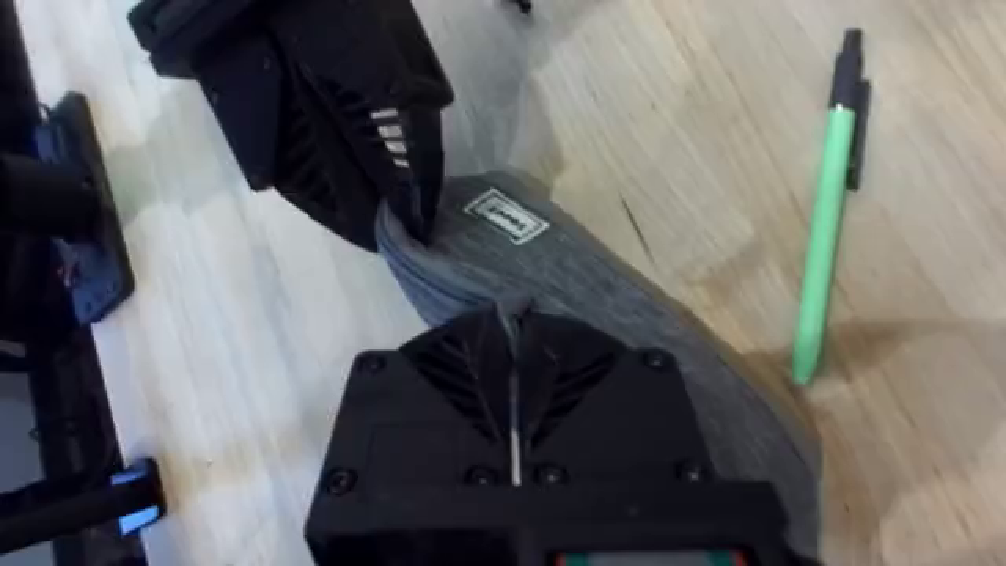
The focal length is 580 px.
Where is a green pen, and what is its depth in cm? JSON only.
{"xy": [851, 87], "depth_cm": 23.3}
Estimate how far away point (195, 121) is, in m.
0.441
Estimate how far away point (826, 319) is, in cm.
23.7
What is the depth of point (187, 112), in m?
0.446
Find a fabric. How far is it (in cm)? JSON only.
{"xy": [557, 274], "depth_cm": 23.7}
